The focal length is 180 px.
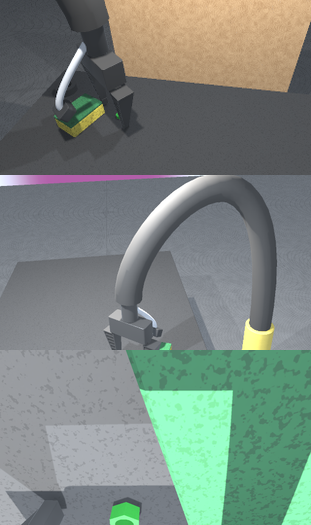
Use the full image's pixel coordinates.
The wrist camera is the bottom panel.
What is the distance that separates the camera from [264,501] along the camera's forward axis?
1.86 inches

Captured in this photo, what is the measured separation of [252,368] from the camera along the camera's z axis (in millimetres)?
28

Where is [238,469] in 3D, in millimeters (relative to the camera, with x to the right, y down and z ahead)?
(19, 7, 41)

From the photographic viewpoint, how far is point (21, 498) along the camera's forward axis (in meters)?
0.101

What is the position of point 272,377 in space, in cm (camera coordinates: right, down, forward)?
(1.9, -1.0, 2.9)

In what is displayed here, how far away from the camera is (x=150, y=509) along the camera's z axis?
107 millimetres

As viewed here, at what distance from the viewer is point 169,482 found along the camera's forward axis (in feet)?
0.309

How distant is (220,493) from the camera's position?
0.148ft

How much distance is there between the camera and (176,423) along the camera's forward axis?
34 mm

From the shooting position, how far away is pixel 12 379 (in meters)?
0.064
